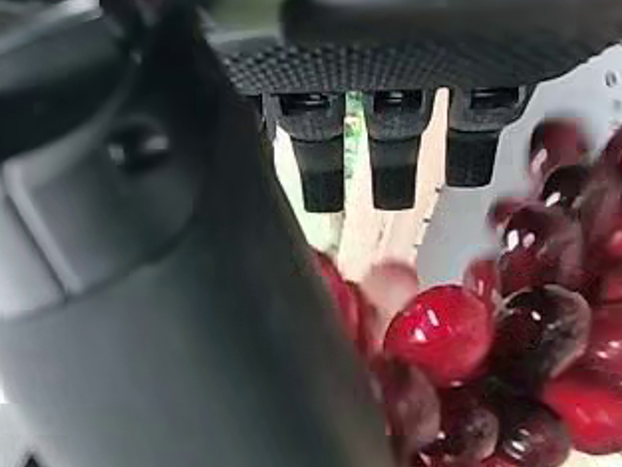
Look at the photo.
Nearer to camera: pixel (x=62, y=76), or pixel (x=263, y=82)?
=> Pixel (x=62, y=76)
How far is pixel (x=533, y=38) from where the picture was taken?
=> 2.6 inches
Depth ordering question: pixel (x=199, y=140) in front of pixel (x=452, y=102) relative to the camera? (yes/no)
=> Yes
How far away from the viewer does pixel (x=249, y=86) sit?
=> 3.7 inches
